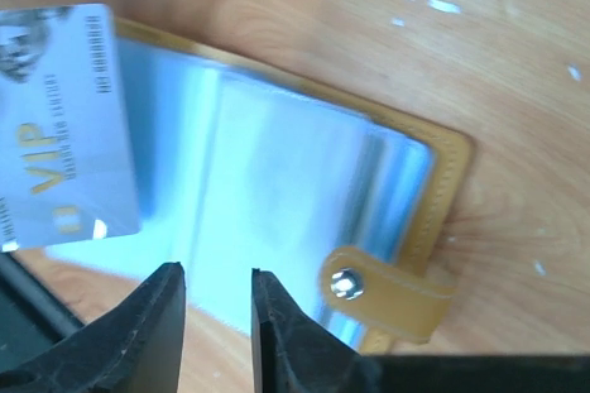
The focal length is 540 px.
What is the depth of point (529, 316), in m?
0.160
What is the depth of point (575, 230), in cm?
14.7
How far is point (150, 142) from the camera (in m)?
0.211
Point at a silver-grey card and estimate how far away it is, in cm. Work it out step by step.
Pixel: (42, 128)
Edges: (17, 10), (50, 245)
Apparent span = sqrt((50 - 17)^2 + (245 - 10)^2) = 237 px
Actual span: about 8.2 cm
Depth = focal length * actual span / apparent span = 540 * 8.2 / 237 = 18.7 cm
